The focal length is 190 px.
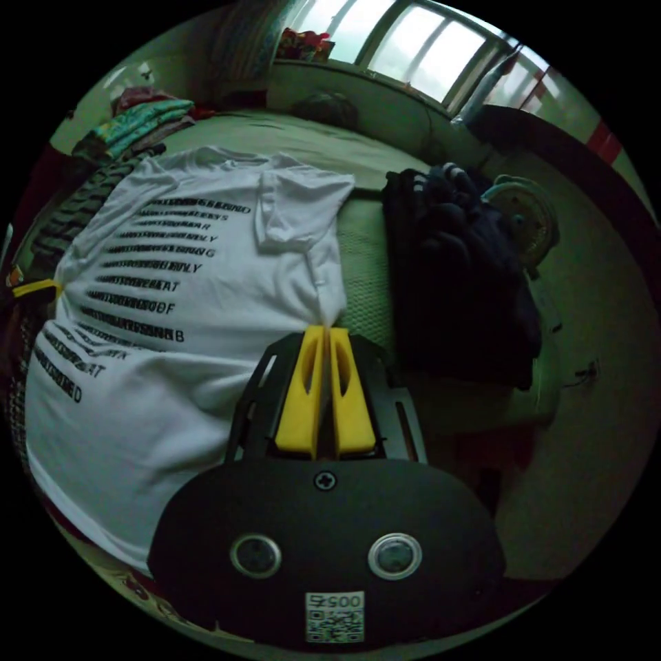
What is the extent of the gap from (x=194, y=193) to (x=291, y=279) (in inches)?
9.90

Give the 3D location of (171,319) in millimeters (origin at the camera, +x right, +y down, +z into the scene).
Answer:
(-170, -16, 161)

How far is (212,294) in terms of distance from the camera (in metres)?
0.18

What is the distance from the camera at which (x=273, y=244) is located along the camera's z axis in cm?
21.9

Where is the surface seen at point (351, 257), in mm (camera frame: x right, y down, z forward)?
(26, -107, 255)

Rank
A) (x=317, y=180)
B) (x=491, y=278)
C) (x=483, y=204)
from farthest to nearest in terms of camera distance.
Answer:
1. (x=317, y=180)
2. (x=483, y=204)
3. (x=491, y=278)

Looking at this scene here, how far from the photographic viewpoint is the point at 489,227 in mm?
126

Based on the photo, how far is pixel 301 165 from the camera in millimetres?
336

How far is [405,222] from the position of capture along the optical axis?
8.28 inches

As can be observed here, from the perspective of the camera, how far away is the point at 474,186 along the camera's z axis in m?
0.16

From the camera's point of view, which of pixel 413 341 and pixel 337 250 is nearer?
pixel 413 341

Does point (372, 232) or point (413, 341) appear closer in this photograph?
point (413, 341)

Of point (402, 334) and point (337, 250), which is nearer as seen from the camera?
point (402, 334)

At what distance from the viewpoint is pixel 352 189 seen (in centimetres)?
31.1

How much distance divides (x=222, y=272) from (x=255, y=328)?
0.08m

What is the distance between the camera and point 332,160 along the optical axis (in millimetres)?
389

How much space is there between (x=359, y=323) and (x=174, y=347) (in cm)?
20.0

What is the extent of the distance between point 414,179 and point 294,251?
0.22m

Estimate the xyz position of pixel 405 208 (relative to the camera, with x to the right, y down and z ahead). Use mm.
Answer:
(100, -173, 220)

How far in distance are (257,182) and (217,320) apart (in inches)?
10.26

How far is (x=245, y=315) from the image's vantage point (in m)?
0.18

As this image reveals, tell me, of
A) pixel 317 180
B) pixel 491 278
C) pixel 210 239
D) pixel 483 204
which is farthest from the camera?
pixel 317 180

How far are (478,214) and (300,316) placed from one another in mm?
211
